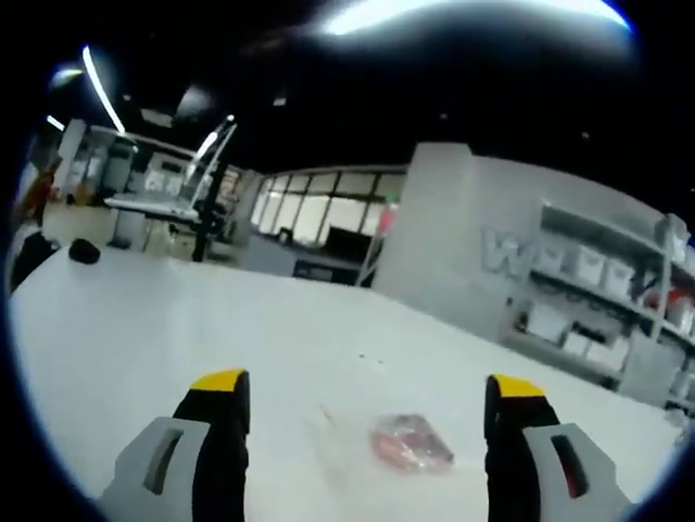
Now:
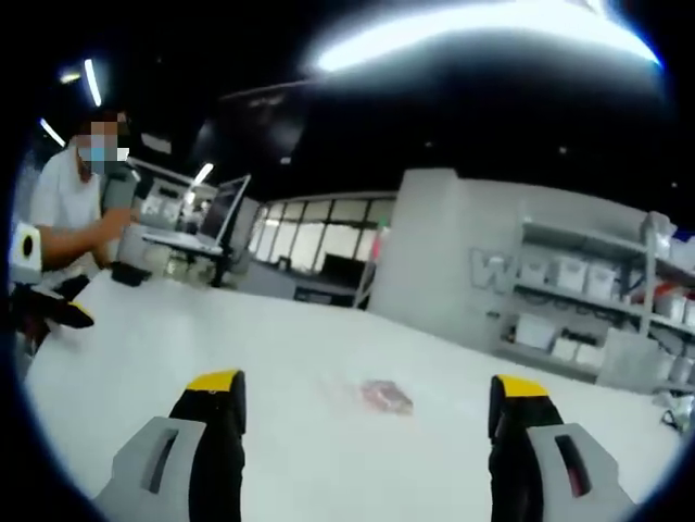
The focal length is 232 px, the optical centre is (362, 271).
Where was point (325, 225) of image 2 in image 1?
[330, 198]
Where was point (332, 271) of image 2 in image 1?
[336, 245]
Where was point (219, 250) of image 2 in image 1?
[195, 214]
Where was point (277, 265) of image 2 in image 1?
[278, 237]
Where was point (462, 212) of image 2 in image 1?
[476, 190]
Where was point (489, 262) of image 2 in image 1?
[502, 245]
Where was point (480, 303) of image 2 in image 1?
[492, 288]
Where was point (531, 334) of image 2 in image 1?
[543, 325]
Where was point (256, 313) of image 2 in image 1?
[234, 294]
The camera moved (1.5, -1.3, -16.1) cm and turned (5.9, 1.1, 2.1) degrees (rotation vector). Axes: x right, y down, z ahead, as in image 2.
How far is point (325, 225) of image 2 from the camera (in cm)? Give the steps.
In image 1: (330, 198)
Lens distortion: small
Corrected for the turn = (330, 198) rotated by (-5.9, -1.1, -2.1) degrees = (324, 225)
Parallax in x = 324 - 325 = -1 px, too small to triangulate
Estimated depth ≈ 479.1 cm
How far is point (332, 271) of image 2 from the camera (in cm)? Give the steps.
In image 1: (336, 245)
Lens distortion: small
Corrected for the turn = (336, 245) rotated by (-5.9, -1.1, -2.1) degrees = (331, 270)
Parallax in x = 331 - 332 = -1 px, too small to triangulate
Estimated depth ≈ 401.5 cm
